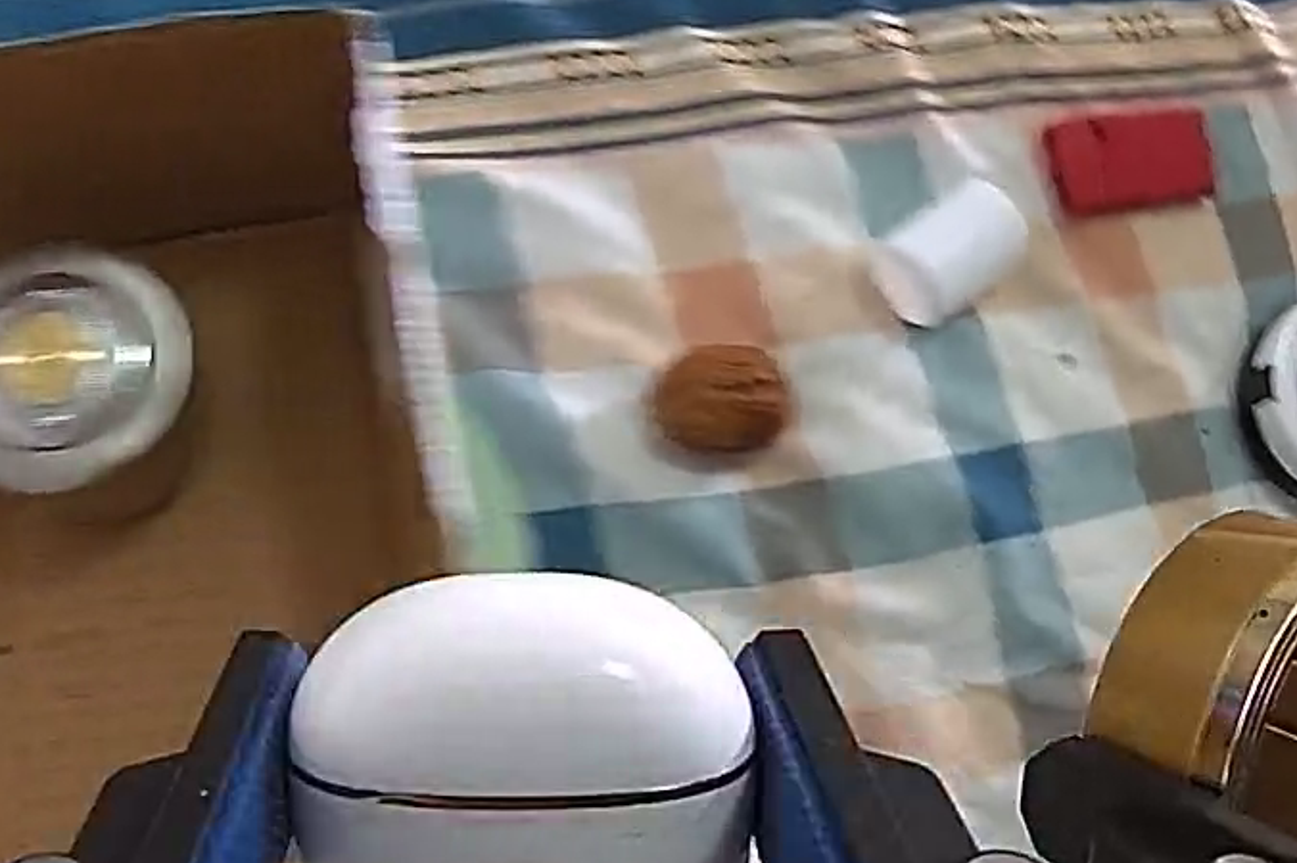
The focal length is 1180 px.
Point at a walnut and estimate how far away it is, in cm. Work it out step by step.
Pixel: (724, 401)
Edges: (655, 429), (784, 375)
Apparent size = √((784 - 655)² + (429 - 375)²) = 140 px
Actual size ≈ 4.1 cm
Distance from the camera = focal length × actual size / apparent size = 1180 × 4.1 / 140 = 34.6 cm
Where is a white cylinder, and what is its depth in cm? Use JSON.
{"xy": [950, 248], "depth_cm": 34.4}
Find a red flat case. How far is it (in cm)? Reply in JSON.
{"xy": [1132, 162], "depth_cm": 37.0}
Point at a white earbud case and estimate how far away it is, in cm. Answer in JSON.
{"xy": [518, 852], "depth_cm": 9.9}
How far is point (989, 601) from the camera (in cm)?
34.1
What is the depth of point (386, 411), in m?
0.34
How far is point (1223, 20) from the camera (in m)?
0.38
